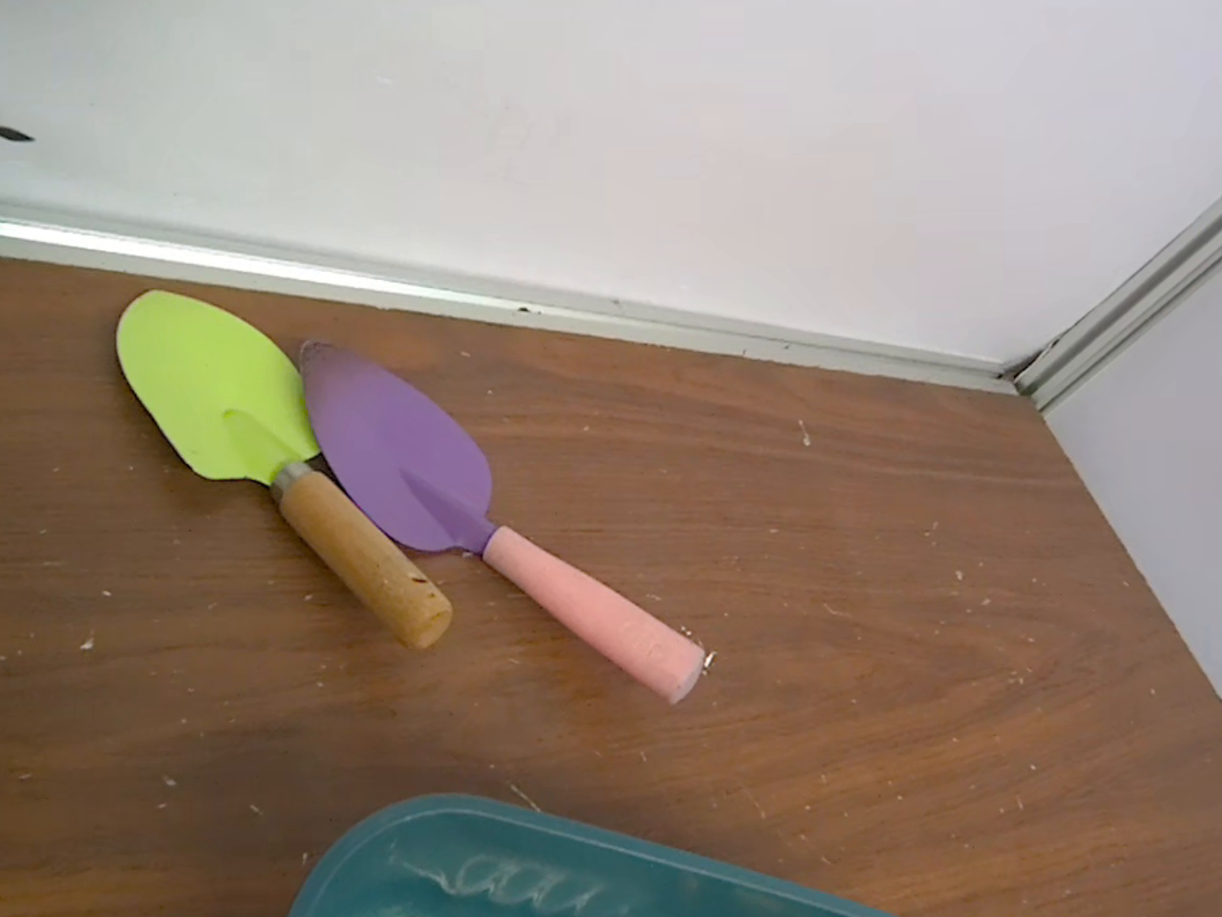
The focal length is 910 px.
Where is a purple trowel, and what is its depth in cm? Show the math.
Position in the image: (403, 457)
Edge pixels: (300, 366), (649, 688)
Apparent size = sqrt((649 - 300)**2 + (688 - 366)**2) = 475 px
Physical size ~ 19.7 cm
Depth = focal length * physical size / apparent size = 910 * 19.7 / 475 = 37.7 cm
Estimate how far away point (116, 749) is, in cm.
29.4
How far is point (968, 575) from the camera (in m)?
0.573
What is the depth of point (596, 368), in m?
0.509
